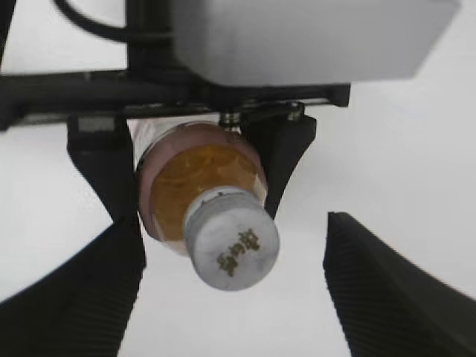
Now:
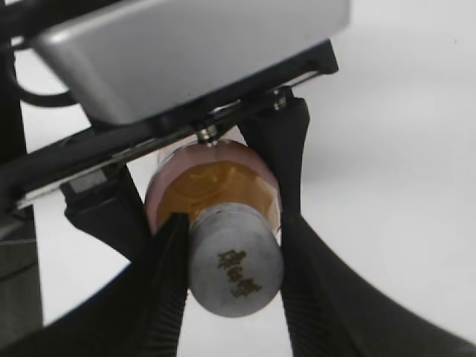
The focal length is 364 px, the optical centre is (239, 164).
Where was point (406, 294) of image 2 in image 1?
[319, 324]
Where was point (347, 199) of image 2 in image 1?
[296, 223]
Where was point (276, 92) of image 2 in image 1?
[294, 105]
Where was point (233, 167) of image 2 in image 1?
[237, 157]
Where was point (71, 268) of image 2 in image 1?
[7, 209]
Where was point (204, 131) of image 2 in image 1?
[228, 115]
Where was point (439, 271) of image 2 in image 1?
hidden
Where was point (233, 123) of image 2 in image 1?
[250, 116]
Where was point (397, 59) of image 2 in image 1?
[376, 113]
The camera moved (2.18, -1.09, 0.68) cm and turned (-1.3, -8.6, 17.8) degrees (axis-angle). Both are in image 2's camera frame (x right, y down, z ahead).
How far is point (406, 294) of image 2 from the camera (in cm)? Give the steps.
Match in image 1: (319, 324)
Lens distortion: small
Corrected for the turn = (319, 324) rotated by (1.3, 8.6, -17.8) degrees = (424, 281)
Parallax in x = 424 − 406 = 18 px
Pixels from centre = 424 − 239 = 185 px
Depth = (focal length × move right − pixels from centre × move ahead) ÷ parallax = (364 × 2.18 − 185 × 0.68) ÷ 18 = (793.52 − 125.8) ÷ 18 = 667.72 ÷ 18 = 37.1 cm
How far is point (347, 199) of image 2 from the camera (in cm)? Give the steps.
Match in image 1: (296, 223)
Lens distortion: small
Corrected for the turn = (296, 223) rotated by (1.3, 8.6, -17.8) degrees = (368, 187)
Parallax in x = 368 − 347 = 21 px
Pixels from centre = 368 − 239 = 129 px
Depth = (focal length × move right − pixels from centre × move ahead) ÷ parallax = (364 × 2.18 − 129 × 0.68) ÷ 21 = (793.52 − 87.72) ÷ 21 = 705.8 ÷ 21 = 33.6 cm
